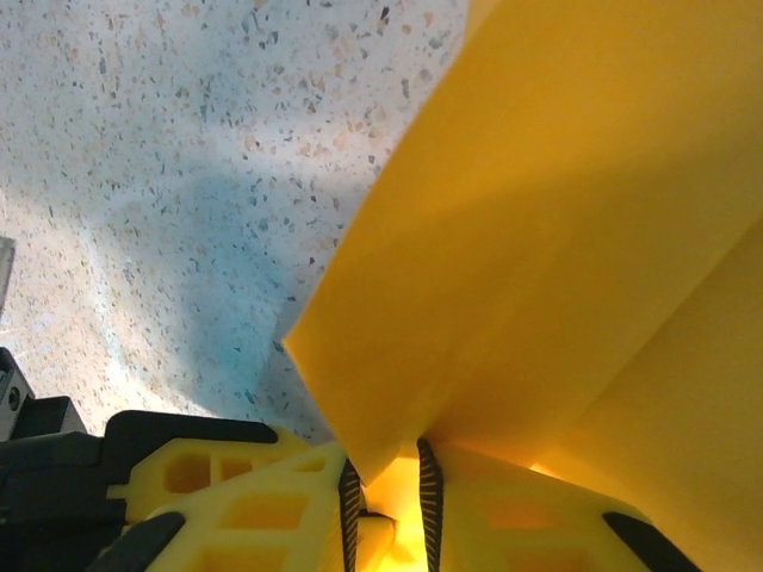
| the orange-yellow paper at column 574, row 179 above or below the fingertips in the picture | above |
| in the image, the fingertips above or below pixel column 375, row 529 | above |
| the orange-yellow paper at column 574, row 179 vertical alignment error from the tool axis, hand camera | 5.7 cm up |
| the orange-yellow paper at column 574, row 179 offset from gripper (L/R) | 2.7 cm to the right |
